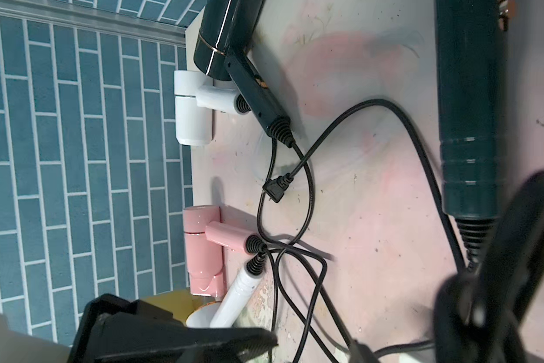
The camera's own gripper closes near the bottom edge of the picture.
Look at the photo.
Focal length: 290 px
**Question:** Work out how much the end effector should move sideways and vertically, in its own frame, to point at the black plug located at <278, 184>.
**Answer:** right by 0.9 cm, then down by 6.6 cm

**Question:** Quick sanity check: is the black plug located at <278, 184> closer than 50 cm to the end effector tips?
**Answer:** yes

